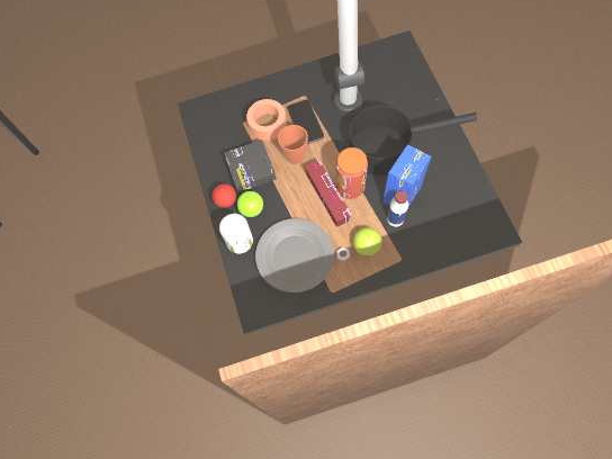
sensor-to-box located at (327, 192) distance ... 1.50m
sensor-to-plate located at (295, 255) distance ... 1.47m
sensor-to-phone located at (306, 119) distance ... 1.63m
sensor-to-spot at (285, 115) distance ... 1.60m
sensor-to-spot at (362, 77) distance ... 1.50m
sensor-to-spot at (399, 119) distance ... 1.55m
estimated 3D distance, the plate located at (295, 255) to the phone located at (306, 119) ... 0.43m
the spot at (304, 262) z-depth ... 1.46m
